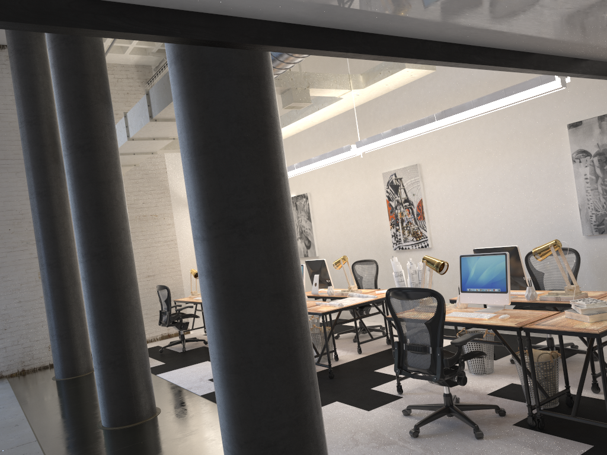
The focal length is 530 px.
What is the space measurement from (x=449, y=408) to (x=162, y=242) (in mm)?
7170

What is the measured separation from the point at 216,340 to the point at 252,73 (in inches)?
50.9

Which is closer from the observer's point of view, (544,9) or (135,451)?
(544,9)

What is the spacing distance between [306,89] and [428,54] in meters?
3.56

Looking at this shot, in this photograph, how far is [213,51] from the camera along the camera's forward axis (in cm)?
246

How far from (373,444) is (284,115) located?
4.79 metres

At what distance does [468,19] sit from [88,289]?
432 cm

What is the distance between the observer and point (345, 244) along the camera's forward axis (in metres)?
8.97

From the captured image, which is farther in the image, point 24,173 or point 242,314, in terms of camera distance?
point 24,173

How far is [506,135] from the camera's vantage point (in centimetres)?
618

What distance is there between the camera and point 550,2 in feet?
6.26

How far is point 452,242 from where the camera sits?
704cm

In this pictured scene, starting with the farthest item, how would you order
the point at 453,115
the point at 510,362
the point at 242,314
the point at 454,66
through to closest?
the point at 510,362, the point at 453,115, the point at 242,314, the point at 454,66

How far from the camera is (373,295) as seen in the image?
6133 millimetres

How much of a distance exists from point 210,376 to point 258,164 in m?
4.61

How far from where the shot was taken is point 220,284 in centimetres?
249

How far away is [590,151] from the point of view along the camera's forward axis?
211 inches

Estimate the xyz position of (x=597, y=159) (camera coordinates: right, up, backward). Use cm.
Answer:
(297, 77, -531)

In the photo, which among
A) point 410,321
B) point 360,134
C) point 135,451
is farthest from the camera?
point 360,134

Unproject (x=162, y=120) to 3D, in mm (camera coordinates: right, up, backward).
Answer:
(-1502, 1223, -5584)

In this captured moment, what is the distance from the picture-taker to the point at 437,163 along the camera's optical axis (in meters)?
7.10

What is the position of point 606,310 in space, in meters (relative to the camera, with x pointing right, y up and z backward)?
(2.02, -0.50, -3.51)

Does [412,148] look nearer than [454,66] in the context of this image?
No
